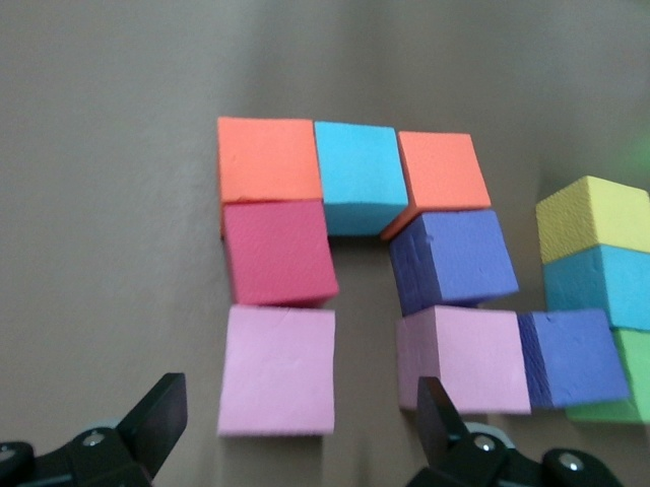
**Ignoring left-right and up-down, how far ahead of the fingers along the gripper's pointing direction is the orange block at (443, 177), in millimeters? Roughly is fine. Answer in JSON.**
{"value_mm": 121}

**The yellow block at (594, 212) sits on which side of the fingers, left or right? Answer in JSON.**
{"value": "right"}

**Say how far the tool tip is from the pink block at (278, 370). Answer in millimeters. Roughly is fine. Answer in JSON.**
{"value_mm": 47}

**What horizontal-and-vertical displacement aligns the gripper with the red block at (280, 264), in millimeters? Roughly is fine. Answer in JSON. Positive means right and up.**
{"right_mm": -17, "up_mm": 47}

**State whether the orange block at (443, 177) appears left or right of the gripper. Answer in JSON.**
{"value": "right"}

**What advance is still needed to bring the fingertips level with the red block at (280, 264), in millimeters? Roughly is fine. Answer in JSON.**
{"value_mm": 67}

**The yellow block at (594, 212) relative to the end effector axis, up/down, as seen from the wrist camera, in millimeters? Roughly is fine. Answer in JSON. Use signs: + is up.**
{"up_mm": 77}

